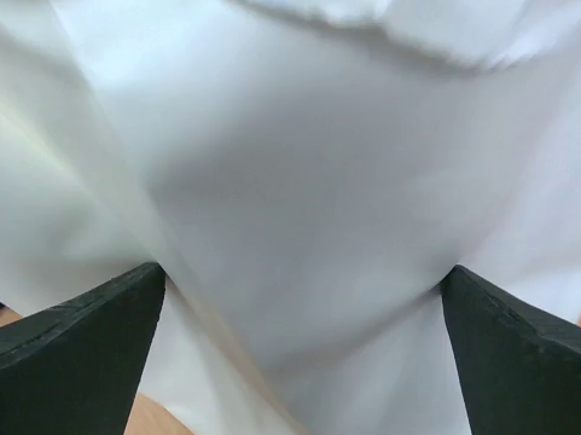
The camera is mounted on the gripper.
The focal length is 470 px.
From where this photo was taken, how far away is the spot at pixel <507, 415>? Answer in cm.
9.6 centimeters.

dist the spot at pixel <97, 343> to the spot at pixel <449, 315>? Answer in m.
0.097 meters.

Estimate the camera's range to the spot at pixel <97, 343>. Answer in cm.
11.0 centimeters.

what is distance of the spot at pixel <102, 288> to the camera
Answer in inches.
4.8 inches.

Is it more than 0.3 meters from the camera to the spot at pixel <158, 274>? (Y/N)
N.

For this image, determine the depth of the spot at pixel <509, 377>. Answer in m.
0.095 meters.

